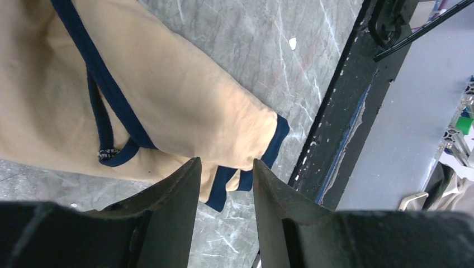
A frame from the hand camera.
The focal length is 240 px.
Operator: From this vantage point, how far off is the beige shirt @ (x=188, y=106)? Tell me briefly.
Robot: 15.0 centimetres or so.
